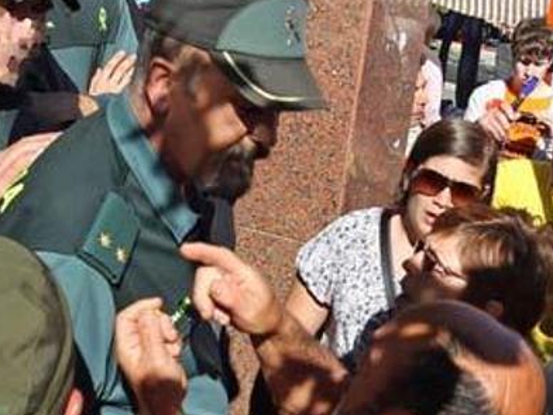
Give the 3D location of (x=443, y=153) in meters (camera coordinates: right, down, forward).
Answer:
(0.49, -0.16, 4.41)

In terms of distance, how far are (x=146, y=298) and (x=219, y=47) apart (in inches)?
19.2

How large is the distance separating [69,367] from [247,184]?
37.5 inches

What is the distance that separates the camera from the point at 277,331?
3110mm

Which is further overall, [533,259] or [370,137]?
[370,137]

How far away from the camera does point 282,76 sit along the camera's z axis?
2870 mm

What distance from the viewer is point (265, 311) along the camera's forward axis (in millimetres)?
3005

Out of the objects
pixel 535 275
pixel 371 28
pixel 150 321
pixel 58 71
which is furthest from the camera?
pixel 371 28

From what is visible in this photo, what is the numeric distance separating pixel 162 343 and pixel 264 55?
2.02 feet

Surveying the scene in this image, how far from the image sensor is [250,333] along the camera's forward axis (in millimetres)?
3089

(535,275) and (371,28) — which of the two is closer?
(535,275)

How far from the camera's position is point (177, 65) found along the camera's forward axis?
2.86 m

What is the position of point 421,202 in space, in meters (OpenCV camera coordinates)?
(0.42, -0.01, 4.39)

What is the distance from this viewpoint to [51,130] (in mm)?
3910

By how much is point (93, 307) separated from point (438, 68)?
279 inches

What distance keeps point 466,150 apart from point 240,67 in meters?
1.70

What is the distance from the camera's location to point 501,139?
283 inches

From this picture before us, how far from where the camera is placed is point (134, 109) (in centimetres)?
287

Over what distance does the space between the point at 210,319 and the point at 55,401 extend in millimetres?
941

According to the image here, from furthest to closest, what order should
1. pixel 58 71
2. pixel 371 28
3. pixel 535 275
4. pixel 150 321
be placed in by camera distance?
pixel 371 28
pixel 58 71
pixel 535 275
pixel 150 321

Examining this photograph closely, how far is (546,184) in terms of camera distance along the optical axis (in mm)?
5825

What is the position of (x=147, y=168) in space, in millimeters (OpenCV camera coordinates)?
(-243, -73, 2835)
